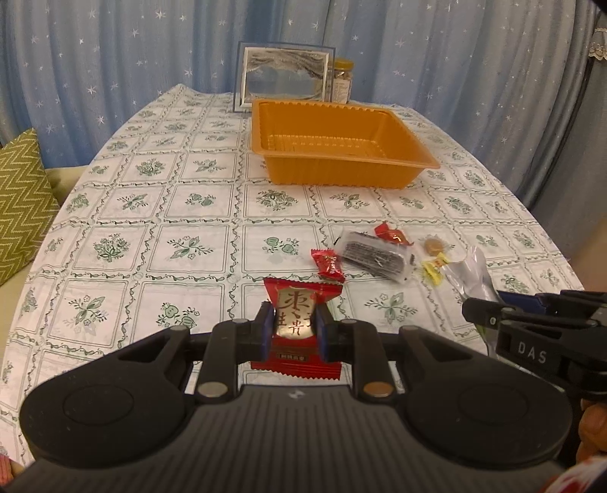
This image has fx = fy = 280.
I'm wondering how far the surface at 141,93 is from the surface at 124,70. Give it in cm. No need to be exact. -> 11 cm
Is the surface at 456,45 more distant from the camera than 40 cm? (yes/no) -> yes
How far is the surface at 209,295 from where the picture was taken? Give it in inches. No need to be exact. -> 10 in
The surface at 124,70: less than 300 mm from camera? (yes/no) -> no
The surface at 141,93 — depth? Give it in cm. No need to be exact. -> 71 cm
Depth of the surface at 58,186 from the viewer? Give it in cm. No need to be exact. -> 67 cm
